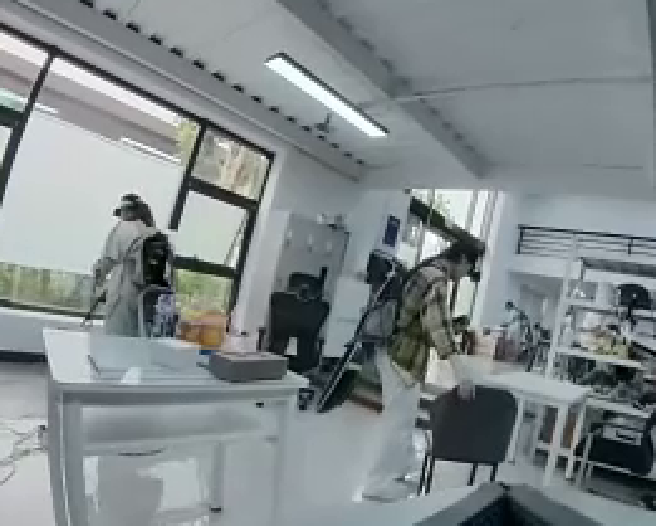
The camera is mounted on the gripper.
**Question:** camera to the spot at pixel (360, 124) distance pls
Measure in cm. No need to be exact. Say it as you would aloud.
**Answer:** three hundred thirty centimetres

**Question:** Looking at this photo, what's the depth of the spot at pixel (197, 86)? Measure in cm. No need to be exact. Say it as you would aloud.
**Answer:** three hundred ninety-six centimetres

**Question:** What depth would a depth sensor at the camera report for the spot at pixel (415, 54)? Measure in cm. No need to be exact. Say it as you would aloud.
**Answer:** two hundred sixty-six centimetres

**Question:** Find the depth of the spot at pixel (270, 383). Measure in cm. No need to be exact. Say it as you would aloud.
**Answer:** one hundred thirty-three centimetres

